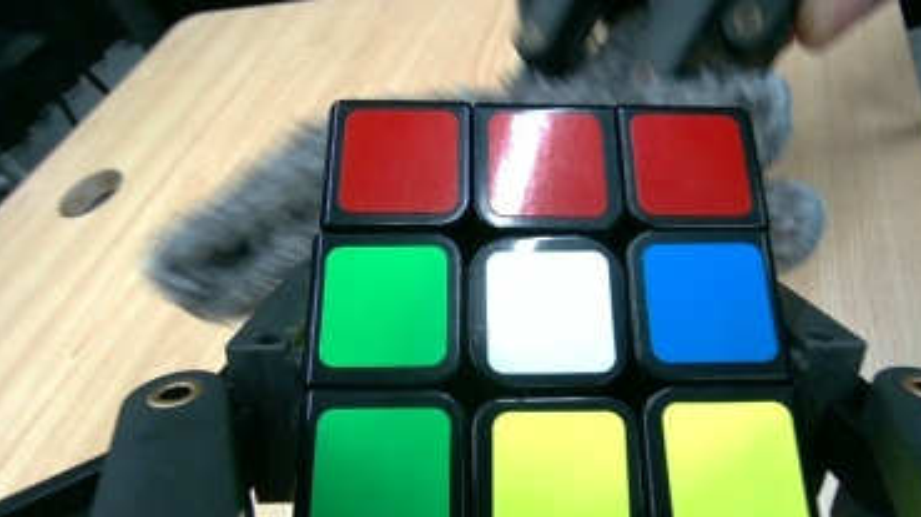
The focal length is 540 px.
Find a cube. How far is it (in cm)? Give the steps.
Pixel: (552, 330)
Edges: (472, 312), (622, 312)
Span in the image = 622 − 472 = 150 px
True span ≈ 2.0 cm
Depth = focal length × true span ÷ span in the image = 540 × 2.0 ÷ 150 = 7.2 cm
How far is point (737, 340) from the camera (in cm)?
7.1
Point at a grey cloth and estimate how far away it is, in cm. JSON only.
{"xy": [218, 256], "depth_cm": 11.2}
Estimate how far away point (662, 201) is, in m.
0.076
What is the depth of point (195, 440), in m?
0.062
